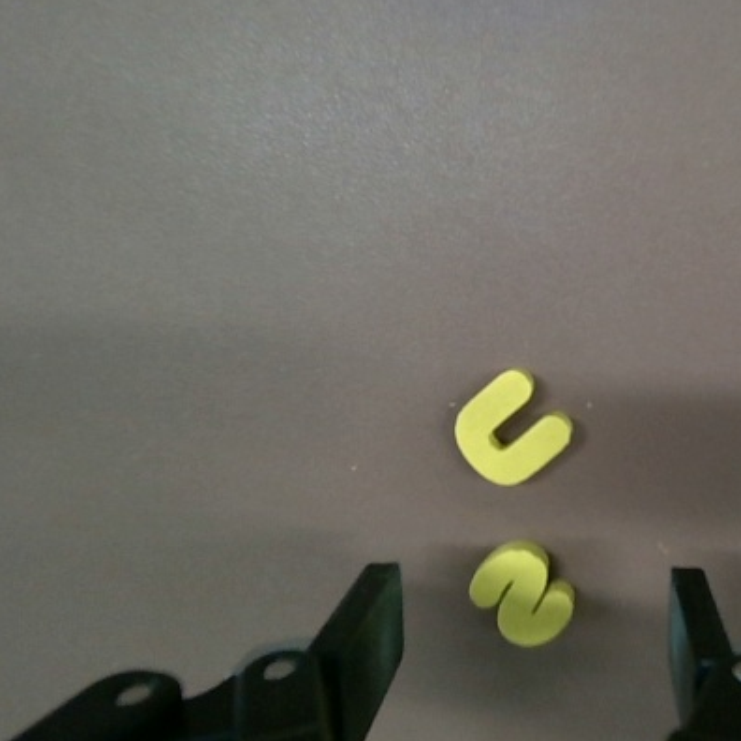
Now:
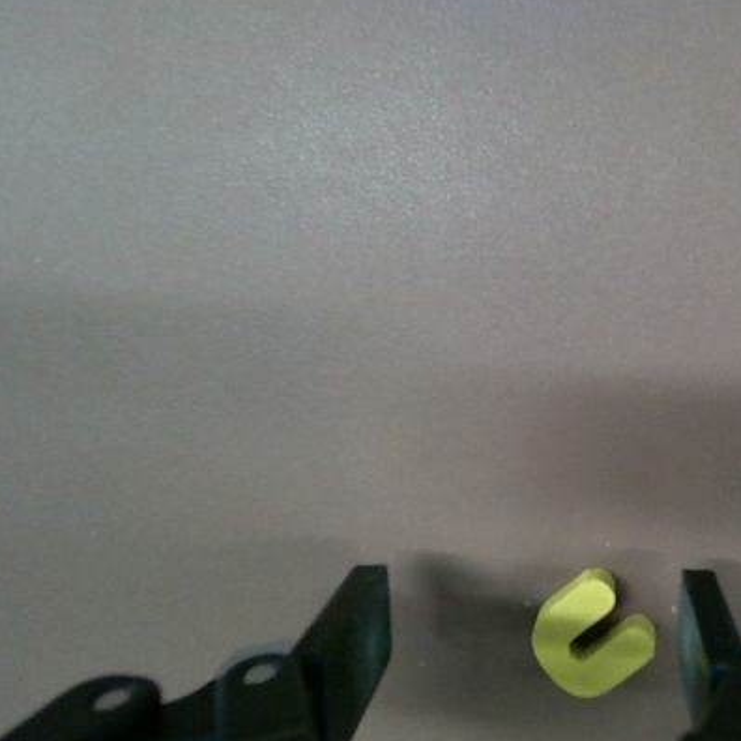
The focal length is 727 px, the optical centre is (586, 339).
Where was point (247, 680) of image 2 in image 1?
on the gripper
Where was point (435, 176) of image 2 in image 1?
[358, 1]
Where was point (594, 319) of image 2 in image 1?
[509, 132]
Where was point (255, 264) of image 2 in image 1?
[189, 89]
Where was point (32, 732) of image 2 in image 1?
on the gripper
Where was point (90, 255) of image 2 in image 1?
[28, 84]
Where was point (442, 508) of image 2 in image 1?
[371, 316]
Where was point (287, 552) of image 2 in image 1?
[225, 366]
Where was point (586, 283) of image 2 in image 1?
[502, 98]
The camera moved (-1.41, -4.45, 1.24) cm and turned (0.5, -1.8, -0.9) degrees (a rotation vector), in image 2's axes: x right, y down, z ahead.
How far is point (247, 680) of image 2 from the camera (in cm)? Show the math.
Match in image 1: it moves with the camera, so can't triangulate
Depth by eye ≈ 10.9 cm
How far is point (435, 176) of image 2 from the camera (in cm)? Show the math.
Match in image 1: (358, 1)
Lens distortion: small
Corrected for the turn = (358, 1) rotated by (-0.5, 1.8, 0.9) degrees = (389, 8)
Disparity in y = 8 - 176 = -168 px
Pixels from centre = 8 - 339 = -331 px
Depth = (focal length * move down - pixels from centre * move ahead) / disparity = (727 * (-4.45) - (-331) * 1.24) / (-168) = (-3235.15 - (-410.44)) / (-168) = -2824.71 / (-168) = 16.8 cm
